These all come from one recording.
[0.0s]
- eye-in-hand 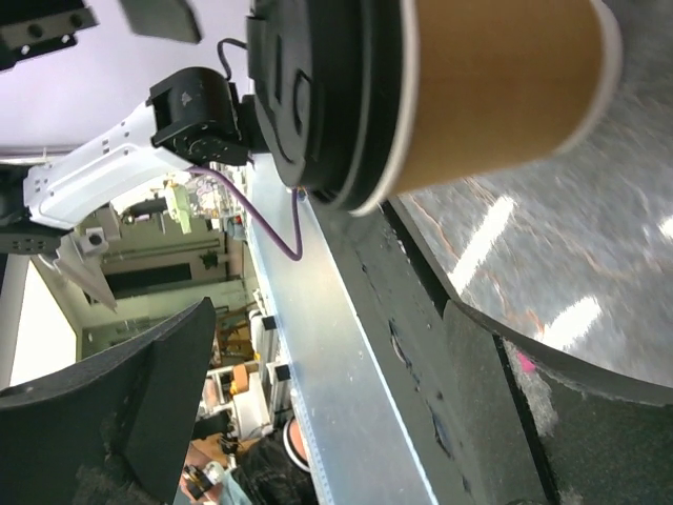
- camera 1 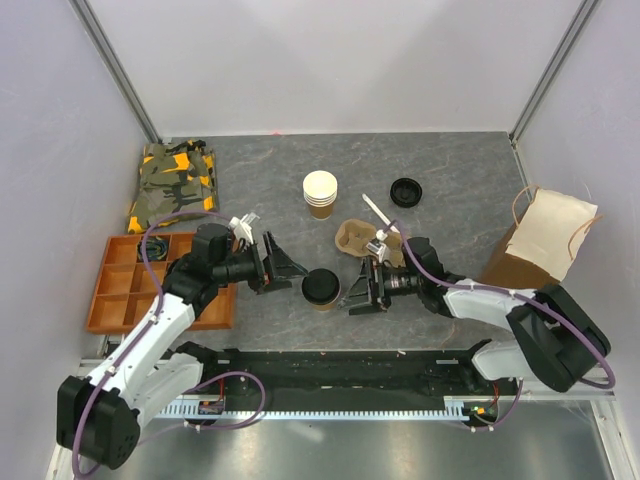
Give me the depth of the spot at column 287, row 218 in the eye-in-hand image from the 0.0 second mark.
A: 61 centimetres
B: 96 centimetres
A: 61 centimetres

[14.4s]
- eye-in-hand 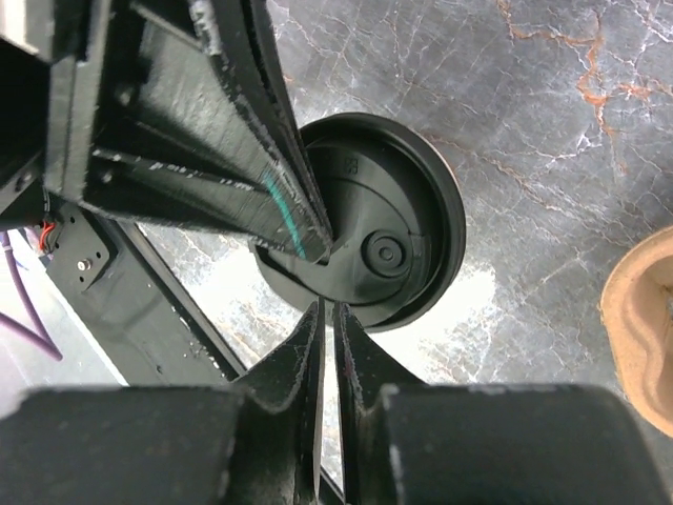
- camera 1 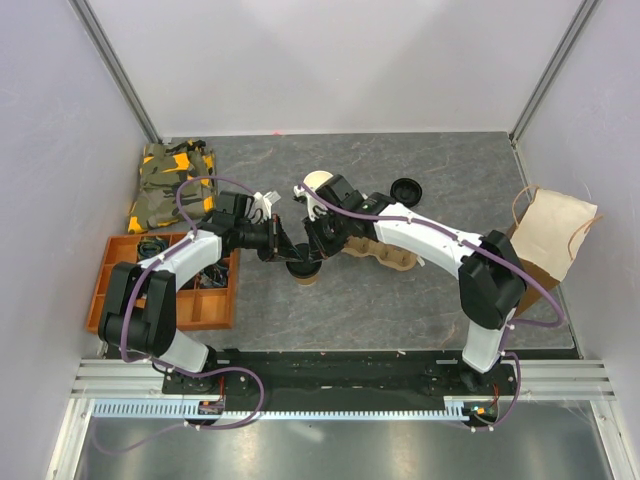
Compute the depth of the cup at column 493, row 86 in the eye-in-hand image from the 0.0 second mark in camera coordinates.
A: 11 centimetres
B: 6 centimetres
A: 11 centimetres

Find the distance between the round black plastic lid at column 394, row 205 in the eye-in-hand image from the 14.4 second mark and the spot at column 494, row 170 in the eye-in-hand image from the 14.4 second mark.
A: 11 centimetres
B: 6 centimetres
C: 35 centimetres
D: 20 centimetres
A: 11 centimetres

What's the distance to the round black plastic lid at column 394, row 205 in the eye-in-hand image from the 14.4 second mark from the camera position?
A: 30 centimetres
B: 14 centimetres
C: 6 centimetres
B: 14 centimetres

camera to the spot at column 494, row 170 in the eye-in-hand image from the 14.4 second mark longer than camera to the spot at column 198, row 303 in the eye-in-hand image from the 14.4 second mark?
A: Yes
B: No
B: No

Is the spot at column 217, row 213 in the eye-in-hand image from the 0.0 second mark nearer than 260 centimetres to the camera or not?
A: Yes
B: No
A: Yes

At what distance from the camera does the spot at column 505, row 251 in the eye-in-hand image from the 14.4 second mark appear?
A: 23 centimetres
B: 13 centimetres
A: 23 centimetres

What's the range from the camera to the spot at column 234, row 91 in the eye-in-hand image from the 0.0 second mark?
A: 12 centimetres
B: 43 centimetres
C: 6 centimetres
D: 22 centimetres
B: 43 centimetres

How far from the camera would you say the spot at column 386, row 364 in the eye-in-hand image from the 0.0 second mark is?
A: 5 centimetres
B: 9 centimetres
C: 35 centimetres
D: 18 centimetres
C: 35 centimetres

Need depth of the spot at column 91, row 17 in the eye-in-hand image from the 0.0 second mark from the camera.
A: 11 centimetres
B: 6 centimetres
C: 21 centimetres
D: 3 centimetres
C: 21 centimetres

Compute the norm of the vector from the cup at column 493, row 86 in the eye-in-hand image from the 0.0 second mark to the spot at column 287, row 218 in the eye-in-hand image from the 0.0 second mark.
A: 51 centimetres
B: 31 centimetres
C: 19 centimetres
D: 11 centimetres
A: 51 centimetres

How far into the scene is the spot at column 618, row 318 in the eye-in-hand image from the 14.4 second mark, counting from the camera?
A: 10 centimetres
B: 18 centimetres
B: 18 centimetres

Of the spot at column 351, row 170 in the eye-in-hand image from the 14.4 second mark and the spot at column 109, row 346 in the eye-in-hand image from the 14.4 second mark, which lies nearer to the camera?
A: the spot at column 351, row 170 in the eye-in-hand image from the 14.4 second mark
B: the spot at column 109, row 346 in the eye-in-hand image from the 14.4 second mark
A: the spot at column 351, row 170 in the eye-in-hand image from the 14.4 second mark

